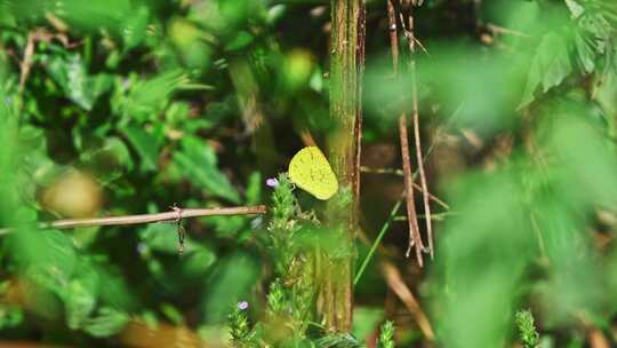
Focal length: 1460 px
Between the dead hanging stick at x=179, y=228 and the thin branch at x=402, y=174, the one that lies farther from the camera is the thin branch.
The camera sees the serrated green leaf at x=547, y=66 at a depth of 64.2 cm.
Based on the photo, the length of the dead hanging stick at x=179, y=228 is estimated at 2.2 cm.
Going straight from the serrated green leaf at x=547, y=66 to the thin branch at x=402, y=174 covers 10.2 cm.
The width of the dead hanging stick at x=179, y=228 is 0.3 cm.
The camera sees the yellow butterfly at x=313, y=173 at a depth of 60.7 cm.
